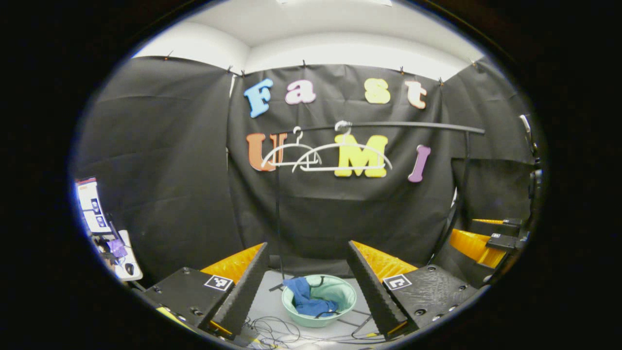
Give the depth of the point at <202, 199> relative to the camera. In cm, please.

Close to 80.9 cm.

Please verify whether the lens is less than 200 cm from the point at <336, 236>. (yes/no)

Yes.

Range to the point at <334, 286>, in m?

Depth: 0.611 m.

